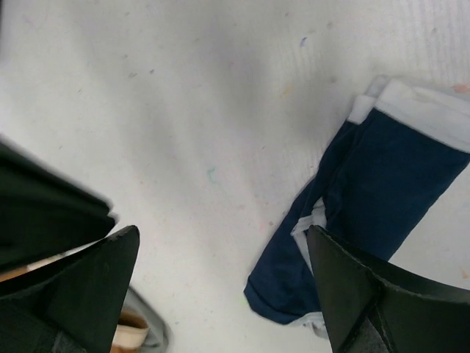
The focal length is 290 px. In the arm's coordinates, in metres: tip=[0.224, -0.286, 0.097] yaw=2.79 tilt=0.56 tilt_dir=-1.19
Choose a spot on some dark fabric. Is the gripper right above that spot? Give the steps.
Dark fabric: at (382, 174)
Going straight down, the gripper lands at: (272, 165)
Error right in the image ≈ 0.078 m
Error up in the image ≈ 0.009 m, after correcting for the viewing angle (in raw pixels, the point is below the landing spot)
Image right, in the arm's axes = (cos(yaw), sin(yaw)) = (cos(2.79), sin(2.79)) = (-0.939, 0.344)
Image up, in the arm's axes = (-sin(yaw), cos(yaw)) = (-0.344, -0.939)
Move = error right × image right + error up × image up = 0.078 × (-0.939, 0.344) + 0.009 × (-0.344, -0.939) = (-0.076, 0.018) m
Goal = tip + move = (0.224, -0.286) + (-0.076, 0.018) = (0.148, -0.268) m
Length of the move = √((-0.076)² + 0.018²) = 0.078 m
Lined up (within 0.02 m)? 0.078 ≥ 0.02, so no
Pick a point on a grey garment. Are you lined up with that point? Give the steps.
Grey garment: at (156, 325)
Going straight down, the gripper lands at: (272, 165)
Error right in the image ≈ -0.130 m
Error up in the image ≈ -0.229 m
Image right, in the arm's axes = (cos(yaw), sin(yaw)) = (cos(2.79), sin(2.79)) = (-0.939, 0.344)
Image up, in the arm's axes = (-sin(yaw), cos(yaw)) = (-0.344, -0.939)
Move = error right × image right + error up × image up = -0.130 × (-0.939, 0.344) + (-0.229) × (-0.344, -0.939) = (0.201, 0.170) m
Goal = tip + move = (0.224, -0.286) + (0.201, 0.170) = (0.425, -0.116) m
Length of the move = √(0.201² + 0.170²) = 0.263 m
Lined up (within 0.02 m)? 0.263 ≥ 0.02, so no
